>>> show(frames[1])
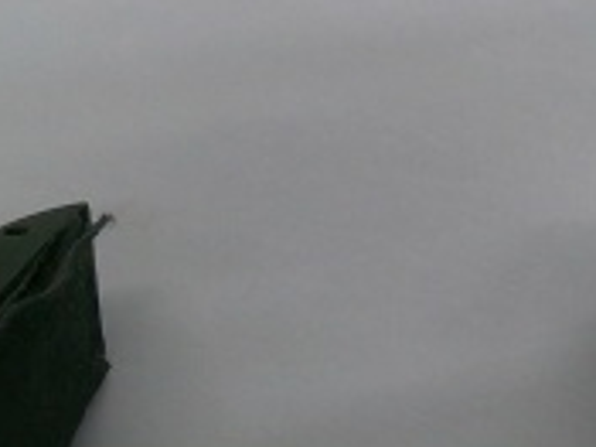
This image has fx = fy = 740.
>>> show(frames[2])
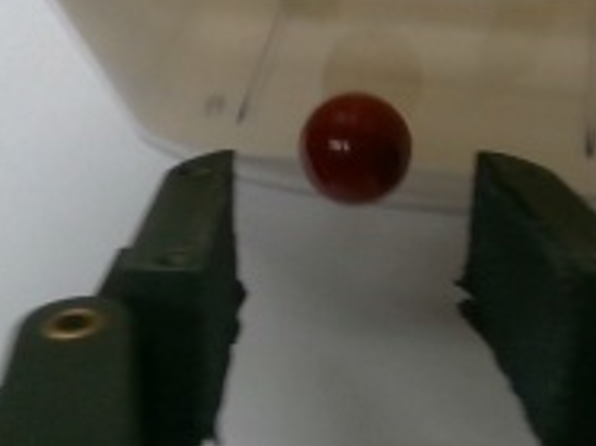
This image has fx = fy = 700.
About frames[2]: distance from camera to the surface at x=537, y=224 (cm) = 8.0
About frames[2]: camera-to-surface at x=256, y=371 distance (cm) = 15.2
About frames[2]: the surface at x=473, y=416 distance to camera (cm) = 13.9
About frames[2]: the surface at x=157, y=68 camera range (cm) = 19.2
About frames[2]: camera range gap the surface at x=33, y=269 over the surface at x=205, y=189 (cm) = 8.6
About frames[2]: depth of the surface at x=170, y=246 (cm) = 7.8
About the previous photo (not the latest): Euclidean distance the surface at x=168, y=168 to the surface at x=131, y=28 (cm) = 3.8
